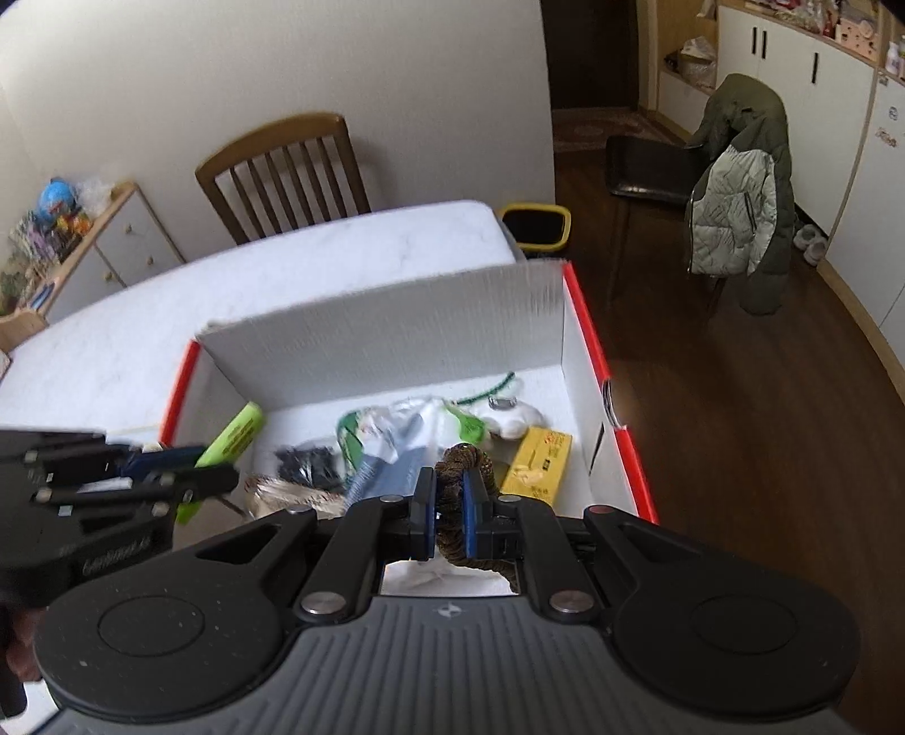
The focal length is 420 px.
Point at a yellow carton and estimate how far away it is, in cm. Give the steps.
Pixel: (538, 467)
Edge pixels: (514, 457), (565, 472)
Size in pixels = sqrt((565 - 514)**2 + (472 - 457)**2) = 53 px
Actual size ~ 3.2 cm
Distance from the camera = focal length * actual size / size in pixels = 420 * 3.2 / 53 = 25.4 cm
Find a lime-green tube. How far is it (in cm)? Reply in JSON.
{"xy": [232, 439], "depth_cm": 20.8}
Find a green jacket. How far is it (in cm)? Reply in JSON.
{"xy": [736, 193], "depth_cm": 81.1}
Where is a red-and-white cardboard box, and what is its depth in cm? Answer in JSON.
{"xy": [385, 334], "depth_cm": 29.9}
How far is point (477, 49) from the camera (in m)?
0.859
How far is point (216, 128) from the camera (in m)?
0.920
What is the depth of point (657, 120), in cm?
214.5
